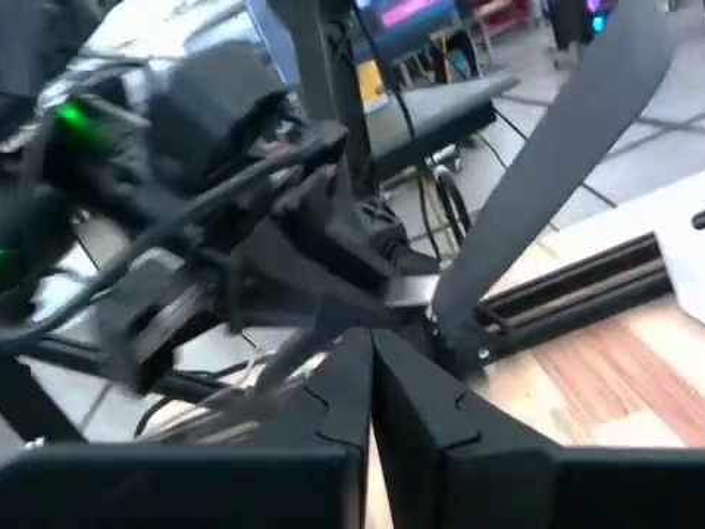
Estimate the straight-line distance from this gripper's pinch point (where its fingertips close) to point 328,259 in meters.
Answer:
0.121

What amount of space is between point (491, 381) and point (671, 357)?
0.135 metres

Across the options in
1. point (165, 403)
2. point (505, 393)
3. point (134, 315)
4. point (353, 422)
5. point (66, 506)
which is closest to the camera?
point (66, 506)

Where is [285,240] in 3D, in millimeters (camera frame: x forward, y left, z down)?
(218, 31, -11)

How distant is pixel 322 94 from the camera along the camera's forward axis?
379 mm

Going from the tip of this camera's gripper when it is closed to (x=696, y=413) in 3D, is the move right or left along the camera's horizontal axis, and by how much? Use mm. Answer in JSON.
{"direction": "right", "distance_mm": 223}

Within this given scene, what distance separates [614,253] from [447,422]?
48.8 cm

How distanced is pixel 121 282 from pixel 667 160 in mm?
2904

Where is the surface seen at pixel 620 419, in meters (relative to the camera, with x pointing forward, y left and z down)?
(0.346, -0.188, 0.109)

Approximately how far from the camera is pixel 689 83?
320.3 centimetres

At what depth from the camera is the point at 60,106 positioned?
224 mm

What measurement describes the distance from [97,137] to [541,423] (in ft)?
1.155

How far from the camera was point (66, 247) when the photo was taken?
22.0cm

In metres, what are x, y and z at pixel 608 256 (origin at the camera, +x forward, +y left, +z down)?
(0.481, -0.249, -0.008)

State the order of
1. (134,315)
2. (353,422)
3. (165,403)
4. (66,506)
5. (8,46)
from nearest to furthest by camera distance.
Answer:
(66,506) → (353,422) → (134,315) → (8,46) → (165,403)

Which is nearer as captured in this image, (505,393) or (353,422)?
(353,422)

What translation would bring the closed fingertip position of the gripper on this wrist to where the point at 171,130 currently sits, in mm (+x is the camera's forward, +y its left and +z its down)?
(92, 82, -77)

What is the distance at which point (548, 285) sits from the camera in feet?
1.581

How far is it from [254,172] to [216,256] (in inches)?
1.84

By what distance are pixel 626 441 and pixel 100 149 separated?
14.40 inches

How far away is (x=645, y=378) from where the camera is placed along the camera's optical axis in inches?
14.43

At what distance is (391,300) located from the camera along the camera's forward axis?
229 millimetres

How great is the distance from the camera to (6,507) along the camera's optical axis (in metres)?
0.034

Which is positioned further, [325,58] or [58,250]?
[325,58]

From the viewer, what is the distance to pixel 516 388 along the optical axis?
0.408 meters

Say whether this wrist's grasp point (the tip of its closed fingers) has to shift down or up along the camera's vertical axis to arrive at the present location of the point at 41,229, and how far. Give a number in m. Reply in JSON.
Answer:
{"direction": "up", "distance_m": 0.035}

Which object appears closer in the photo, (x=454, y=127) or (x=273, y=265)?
(x=273, y=265)
